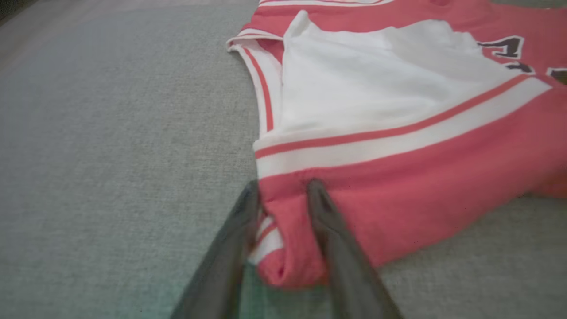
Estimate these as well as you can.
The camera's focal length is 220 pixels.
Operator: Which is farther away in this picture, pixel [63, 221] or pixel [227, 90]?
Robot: pixel [227, 90]
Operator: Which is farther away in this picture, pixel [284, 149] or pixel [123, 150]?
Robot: pixel [123, 150]
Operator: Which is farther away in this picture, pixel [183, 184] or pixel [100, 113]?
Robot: pixel [100, 113]
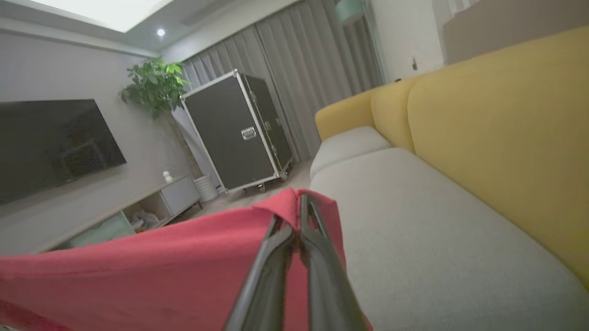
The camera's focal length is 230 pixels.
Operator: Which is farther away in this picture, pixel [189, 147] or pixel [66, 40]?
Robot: pixel [189, 147]
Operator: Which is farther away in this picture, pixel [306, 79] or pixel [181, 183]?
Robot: pixel [306, 79]
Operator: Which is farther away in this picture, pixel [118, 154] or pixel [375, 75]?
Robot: pixel [375, 75]
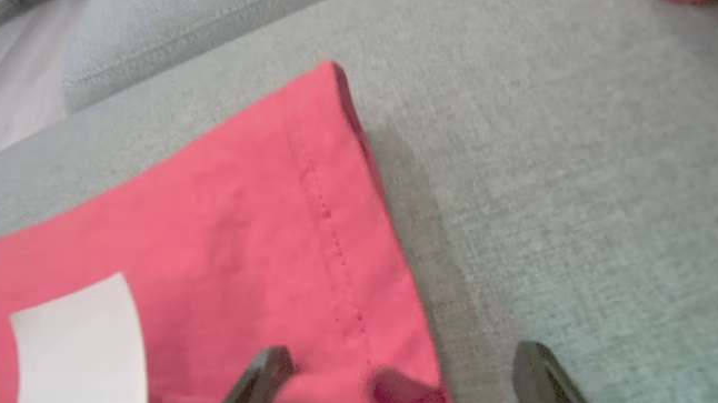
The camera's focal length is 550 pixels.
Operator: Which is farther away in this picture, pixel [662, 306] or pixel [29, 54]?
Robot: pixel [29, 54]
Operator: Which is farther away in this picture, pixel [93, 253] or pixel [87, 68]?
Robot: pixel [87, 68]
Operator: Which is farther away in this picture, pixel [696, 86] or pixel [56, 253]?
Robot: pixel [56, 253]
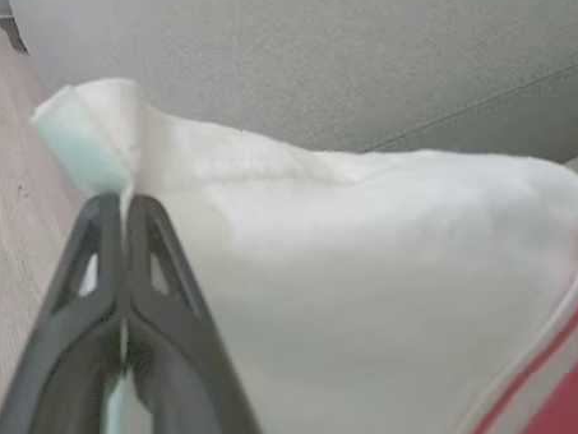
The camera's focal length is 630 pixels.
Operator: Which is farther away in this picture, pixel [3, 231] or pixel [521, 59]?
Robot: pixel [3, 231]
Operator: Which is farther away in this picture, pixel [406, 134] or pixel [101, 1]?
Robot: pixel [101, 1]
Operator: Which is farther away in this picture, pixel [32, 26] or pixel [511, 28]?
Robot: pixel [32, 26]
